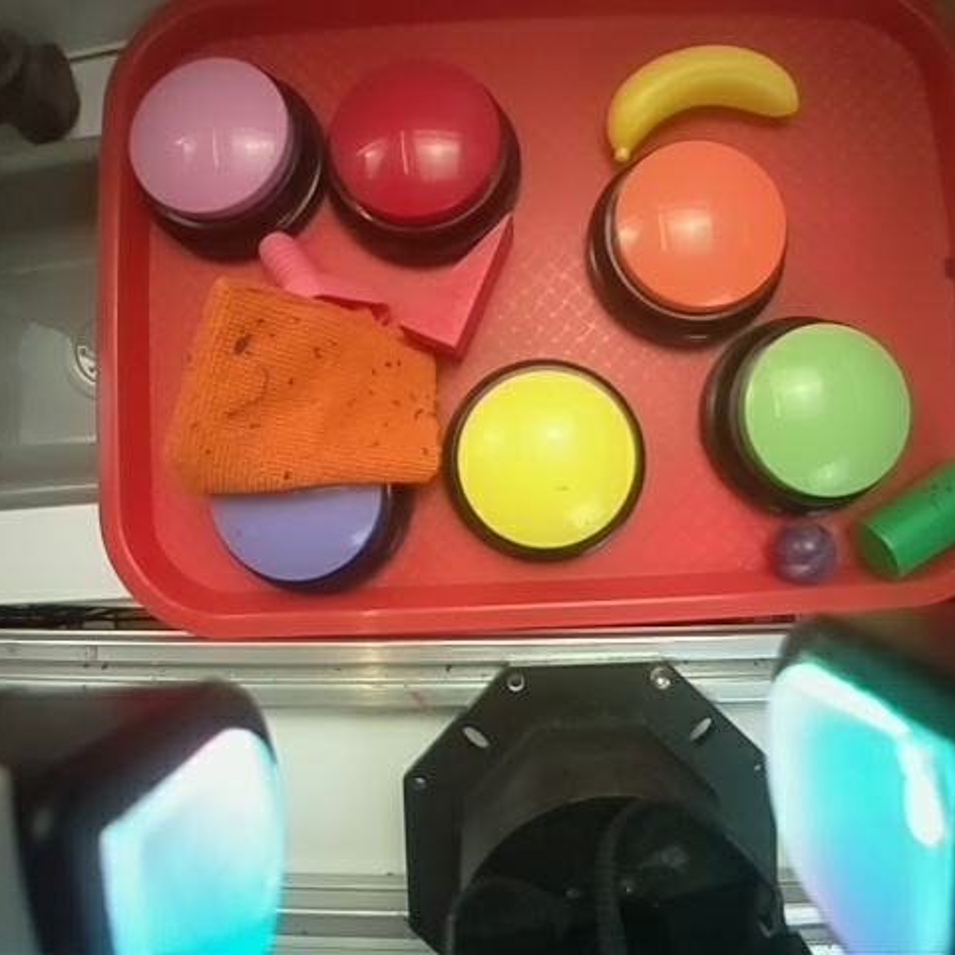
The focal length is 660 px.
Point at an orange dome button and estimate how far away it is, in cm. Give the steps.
Position in the image: (697, 225)
Edges: (649, 153), (744, 312)
Size in the image = √((744 - 649)² + (312 - 153)²) = 185 px
True size ≈ 7.9 cm
Depth = focal length × true size / size in the image = 660 × 7.9 / 185 = 28.2 cm
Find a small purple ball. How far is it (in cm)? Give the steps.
Position in the image: (802, 550)
Edges: (772, 553), (836, 553)
Size in the image = 836 - 772 = 64 px
True size ≈ 2.8 cm
Depth = focal length × true size / size in the image = 660 × 2.8 / 64 = 28.9 cm
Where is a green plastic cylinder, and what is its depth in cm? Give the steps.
Position in the image: (934, 514)
Edges: (913, 486), (952, 544)
Size in the image = √((952 - 913)² + (544 - 486)²) = 70 px
True size ≈ 3.1 cm
Depth = focal length × true size / size in the image = 660 × 3.1 / 70 = 29.2 cm
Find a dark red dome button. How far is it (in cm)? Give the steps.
Position in the image: (420, 144)
Edges: (329, 150), (504, 150)
Size in the image = 504 - 329 = 175 px
True size ≈ 7.9 cm
Depth = focal length × true size / size in the image = 660 × 7.9 / 175 = 29.8 cm
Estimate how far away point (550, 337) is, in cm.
30.5
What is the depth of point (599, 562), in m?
0.302
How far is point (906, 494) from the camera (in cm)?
29.1
